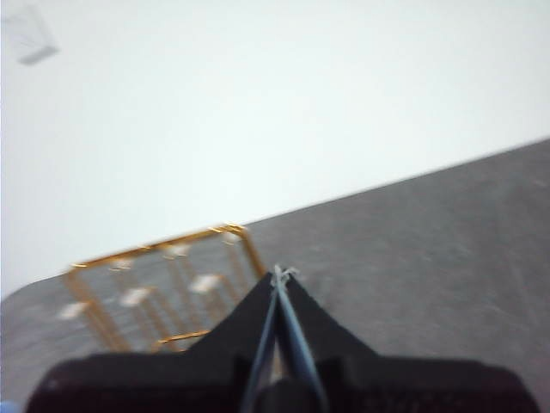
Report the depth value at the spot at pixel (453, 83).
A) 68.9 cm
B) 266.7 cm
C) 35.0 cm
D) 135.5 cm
A
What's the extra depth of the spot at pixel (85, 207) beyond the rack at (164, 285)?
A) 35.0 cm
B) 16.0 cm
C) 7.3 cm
B
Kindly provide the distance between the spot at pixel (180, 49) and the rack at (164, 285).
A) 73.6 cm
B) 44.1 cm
B
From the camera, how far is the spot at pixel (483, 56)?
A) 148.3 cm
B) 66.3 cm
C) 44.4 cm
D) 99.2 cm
B
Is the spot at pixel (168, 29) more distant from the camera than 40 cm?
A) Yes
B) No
A
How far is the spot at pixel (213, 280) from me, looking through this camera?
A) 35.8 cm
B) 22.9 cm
A
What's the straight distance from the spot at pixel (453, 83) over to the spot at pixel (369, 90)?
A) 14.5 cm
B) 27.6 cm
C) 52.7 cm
A
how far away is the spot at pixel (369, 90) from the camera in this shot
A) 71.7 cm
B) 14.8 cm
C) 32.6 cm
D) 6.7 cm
A
